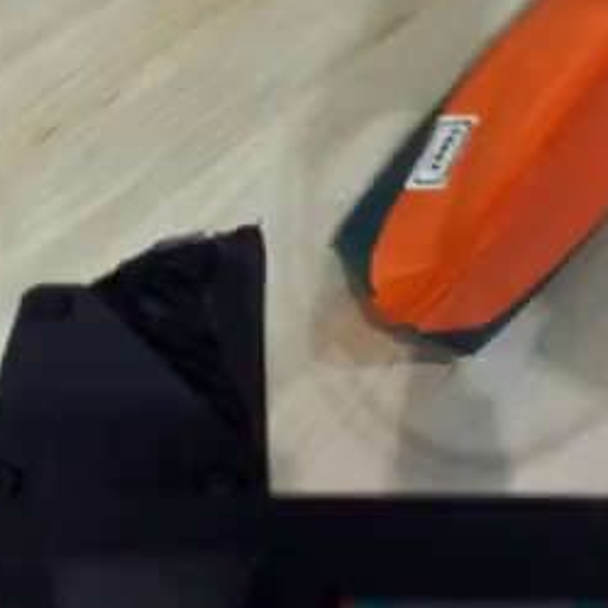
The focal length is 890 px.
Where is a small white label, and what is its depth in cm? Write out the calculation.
Position in the image: (452, 130)
Edge pixels: (424, 189), (458, 116)
Size in pixels = √((458 - 424)² + (189 - 116)²) = 81 px
Actual size ≈ 3.4 cm
Distance = focal length × actual size / size in pixels = 890 × 3.4 / 81 = 37.4 cm
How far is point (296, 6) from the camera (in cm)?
42.9
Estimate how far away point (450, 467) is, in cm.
36.2
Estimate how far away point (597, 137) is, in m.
0.35
